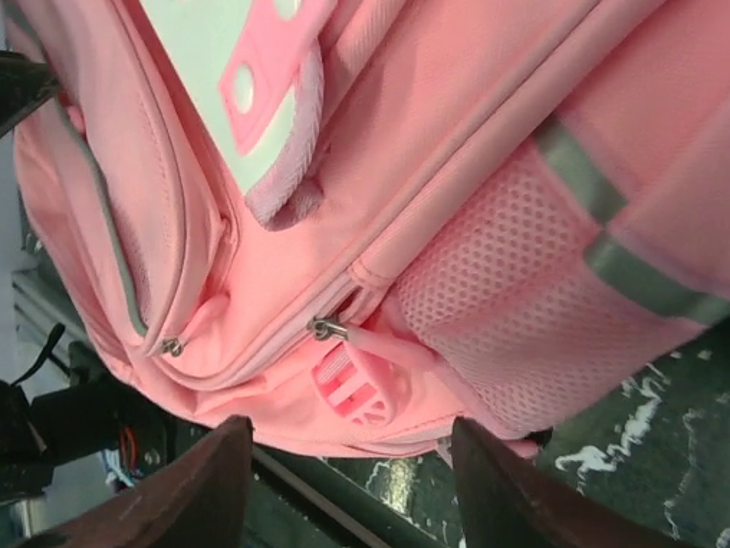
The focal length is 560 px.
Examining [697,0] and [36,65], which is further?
[36,65]

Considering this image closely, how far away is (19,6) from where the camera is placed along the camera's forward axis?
24.1 cm

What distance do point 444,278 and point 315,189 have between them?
1.91 inches

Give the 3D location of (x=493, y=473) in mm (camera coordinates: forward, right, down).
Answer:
(106, 24, 38)

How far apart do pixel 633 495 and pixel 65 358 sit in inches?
19.69

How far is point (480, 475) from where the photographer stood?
114mm

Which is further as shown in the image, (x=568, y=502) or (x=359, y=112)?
(x=359, y=112)

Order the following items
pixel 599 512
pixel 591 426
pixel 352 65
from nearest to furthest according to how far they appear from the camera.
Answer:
pixel 599 512
pixel 352 65
pixel 591 426

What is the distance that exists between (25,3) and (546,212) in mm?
236

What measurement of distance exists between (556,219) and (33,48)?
0.243 meters

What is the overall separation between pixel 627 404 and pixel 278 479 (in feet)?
0.793

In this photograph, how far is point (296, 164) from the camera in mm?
157

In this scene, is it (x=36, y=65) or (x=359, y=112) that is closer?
(x=359, y=112)

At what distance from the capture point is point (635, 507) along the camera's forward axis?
206 millimetres

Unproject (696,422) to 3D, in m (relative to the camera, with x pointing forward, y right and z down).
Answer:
(0.185, 0.110, 0.049)

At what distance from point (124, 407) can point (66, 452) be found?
53 millimetres

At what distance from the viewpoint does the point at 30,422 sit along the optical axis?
0.417 meters

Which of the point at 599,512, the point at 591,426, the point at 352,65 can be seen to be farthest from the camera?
the point at 591,426

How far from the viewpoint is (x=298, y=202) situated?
0.565 ft

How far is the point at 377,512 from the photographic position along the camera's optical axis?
0.313 m

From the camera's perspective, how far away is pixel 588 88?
0.416 feet

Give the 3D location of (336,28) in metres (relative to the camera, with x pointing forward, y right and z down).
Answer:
(0.143, -0.007, -0.062)

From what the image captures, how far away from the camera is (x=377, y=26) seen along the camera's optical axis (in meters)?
0.140
